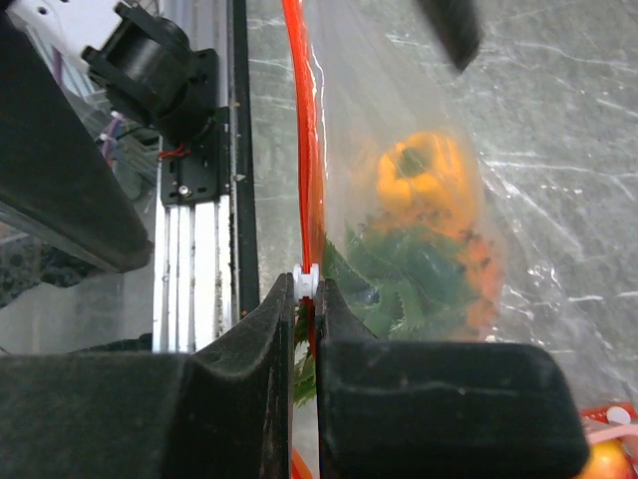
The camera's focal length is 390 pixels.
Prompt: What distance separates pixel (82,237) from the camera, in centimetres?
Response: about 8.8cm

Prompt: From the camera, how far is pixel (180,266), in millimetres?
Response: about 426mm

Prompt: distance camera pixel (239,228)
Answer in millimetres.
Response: about 430mm

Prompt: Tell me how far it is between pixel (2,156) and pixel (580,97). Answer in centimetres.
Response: about 46.9cm

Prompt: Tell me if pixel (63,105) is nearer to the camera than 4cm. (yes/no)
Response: no

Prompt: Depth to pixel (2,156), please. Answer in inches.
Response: about 3.1in

